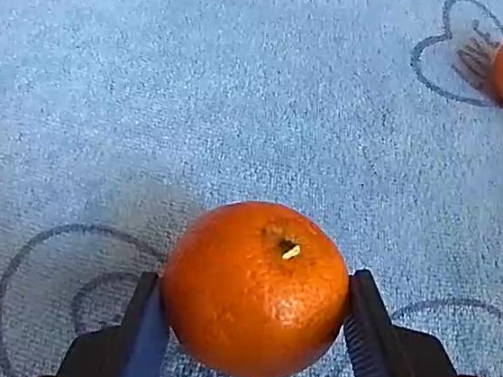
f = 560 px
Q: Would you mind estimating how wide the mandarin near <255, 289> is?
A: That'd be about 3.8 centimeters.
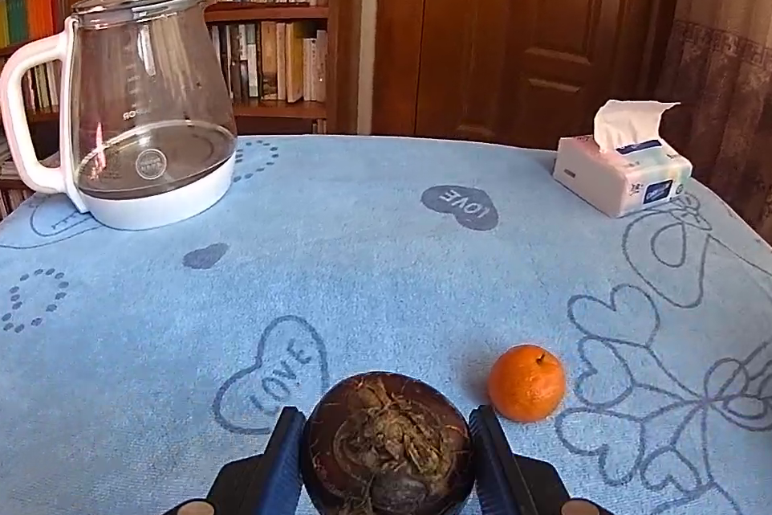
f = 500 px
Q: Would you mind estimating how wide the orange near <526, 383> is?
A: That'd be about 4.0 centimeters.
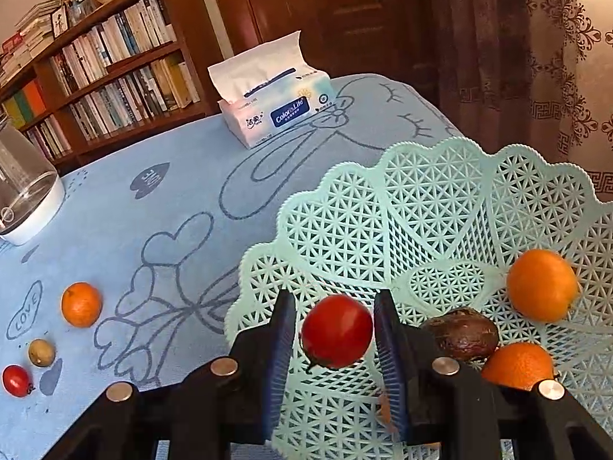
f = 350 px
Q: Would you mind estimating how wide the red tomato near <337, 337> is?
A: That'd be about 2.3 centimeters.
